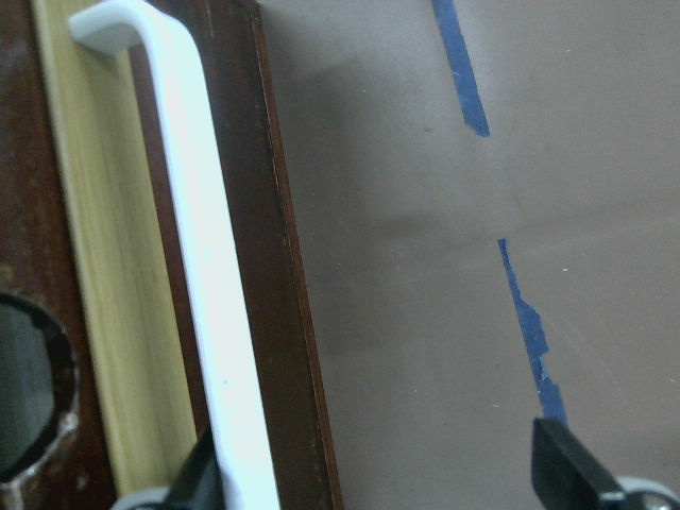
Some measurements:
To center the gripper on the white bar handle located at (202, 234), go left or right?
Left.
